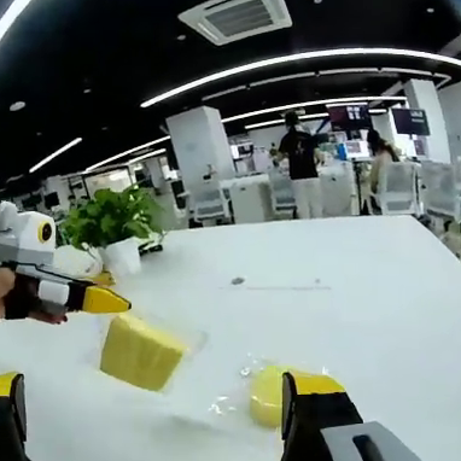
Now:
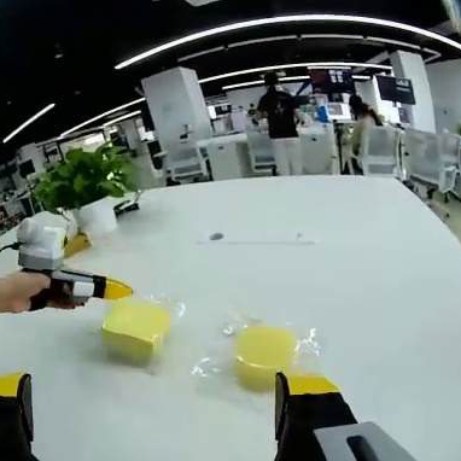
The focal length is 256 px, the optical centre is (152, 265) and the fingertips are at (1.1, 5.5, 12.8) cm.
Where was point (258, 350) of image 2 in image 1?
[274, 389]
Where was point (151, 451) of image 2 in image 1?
out of view
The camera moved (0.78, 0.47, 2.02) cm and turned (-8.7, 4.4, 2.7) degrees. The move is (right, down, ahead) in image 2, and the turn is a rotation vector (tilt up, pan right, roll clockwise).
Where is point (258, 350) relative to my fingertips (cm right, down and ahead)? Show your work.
Same point in image 1: (274, 389)
Lens distortion: too large to triangulate
Depth by eye ~ 26.7 cm
Right of the camera ~ 12.3 cm
Down from the camera ~ 9.9 cm
Offset = (right, down, depth) - fingertips = (12.3, 9.9, 26.7) - (1.1, 5.5, 12.8) = (11.2, 4.4, 13.9) cm
Would closing now pinch that exact spot? no
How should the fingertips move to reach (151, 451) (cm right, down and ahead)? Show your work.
Same point in image 1: out of view, so can't triangulate
Depth by eye ~ 22.9 cm
Right of the camera ~ -0.1 cm
Down from the camera ~ 20.9 cm
Offset = (right, down, depth) - fingertips = (-0.1, 20.9, 22.9) - (1.1, 5.5, 12.8) = (-1.2, 15.4, 10.1) cm
Would closing now pinch that exact spot? no
